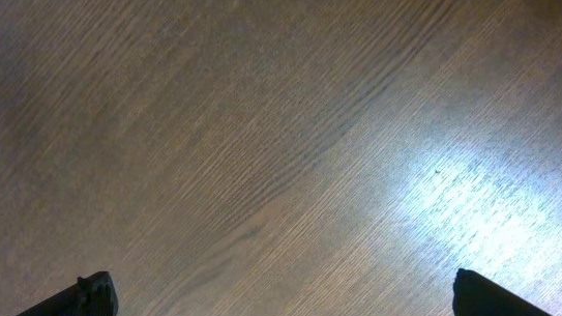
The surface at (536, 127) from the worktop at (258, 138), distance?
Options: 44.8cm | 24.3cm | 13.2cm
24.3cm
From this vantage point, how far off is the surface at (242, 214)?
Options: 9.2cm | 16.0cm | 27.9cm
27.9cm
In this image, is the surface at (373, 31) over 50cm away from the camera?
Options: No | Yes
No
what depth is the surface at (413, 264) at
Options: 9.3cm | 16.7cm | 29.8cm
29.8cm
